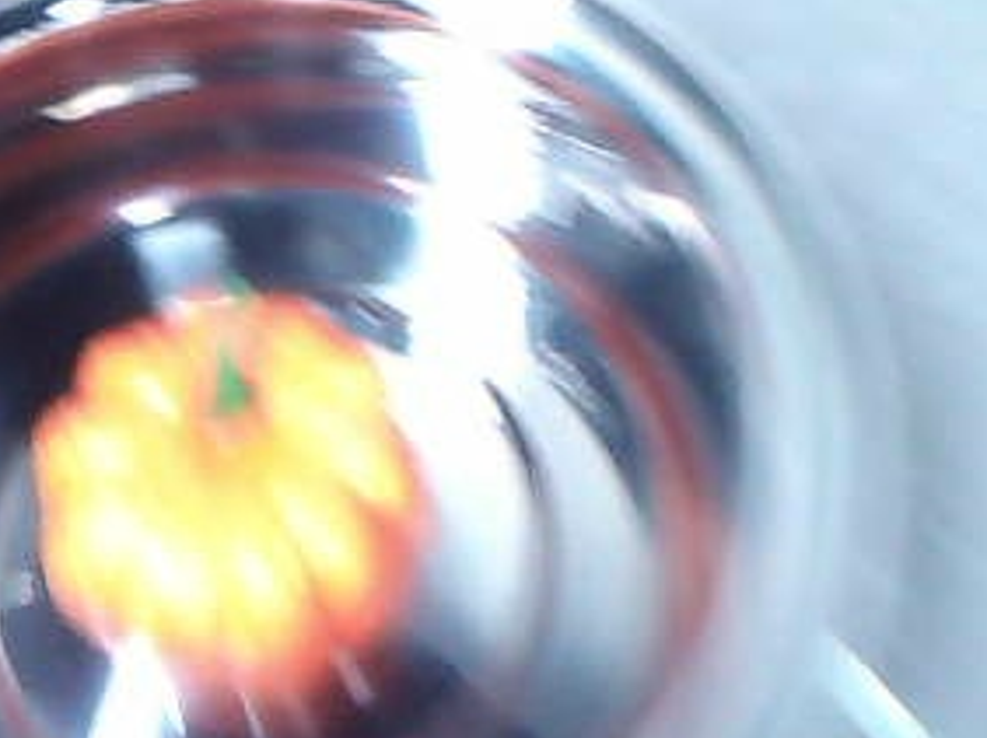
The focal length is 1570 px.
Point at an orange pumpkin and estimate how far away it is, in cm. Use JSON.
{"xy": [232, 494], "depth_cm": 30.6}
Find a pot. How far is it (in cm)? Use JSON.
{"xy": [551, 201], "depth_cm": 35.6}
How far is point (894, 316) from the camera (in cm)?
45.0
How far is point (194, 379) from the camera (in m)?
0.317
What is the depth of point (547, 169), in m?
0.349
